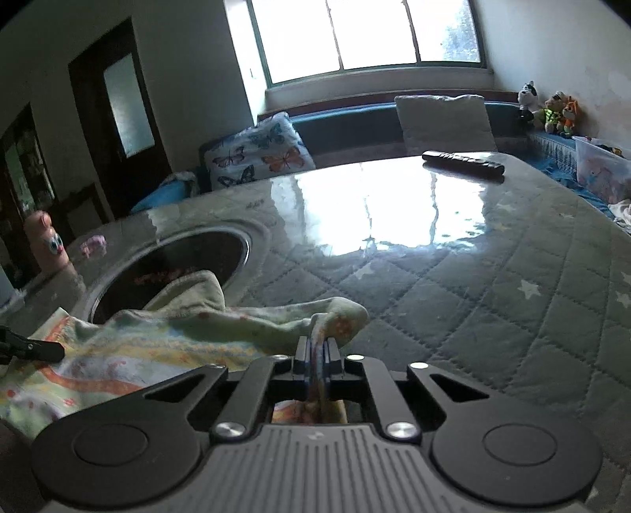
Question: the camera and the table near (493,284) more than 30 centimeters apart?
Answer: no

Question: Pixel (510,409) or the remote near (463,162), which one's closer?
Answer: pixel (510,409)

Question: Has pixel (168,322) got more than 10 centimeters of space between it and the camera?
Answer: yes

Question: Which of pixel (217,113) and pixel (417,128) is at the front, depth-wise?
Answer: pixel (417,128)

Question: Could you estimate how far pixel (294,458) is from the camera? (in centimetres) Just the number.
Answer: 5

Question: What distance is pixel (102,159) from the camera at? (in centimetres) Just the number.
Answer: 214

